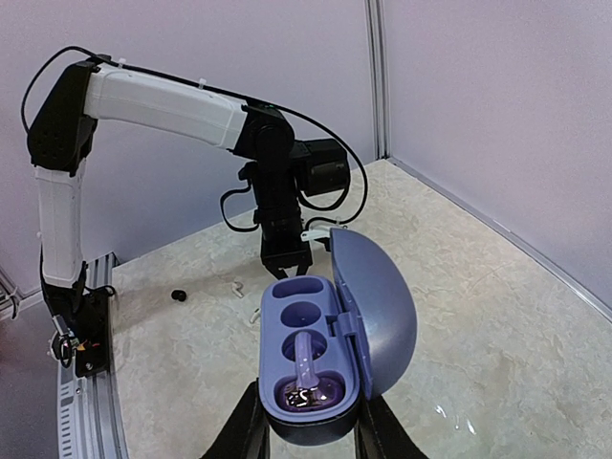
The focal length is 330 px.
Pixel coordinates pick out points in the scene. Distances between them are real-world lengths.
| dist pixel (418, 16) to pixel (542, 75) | 28.9 cm |
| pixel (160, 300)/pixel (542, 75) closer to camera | pixel (542, 75) |
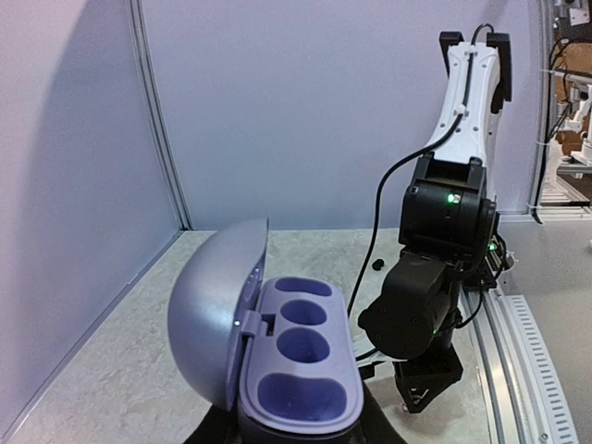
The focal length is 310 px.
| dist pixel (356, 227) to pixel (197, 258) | 78.9 cm |
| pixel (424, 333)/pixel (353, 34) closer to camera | pixel (424, 333) |
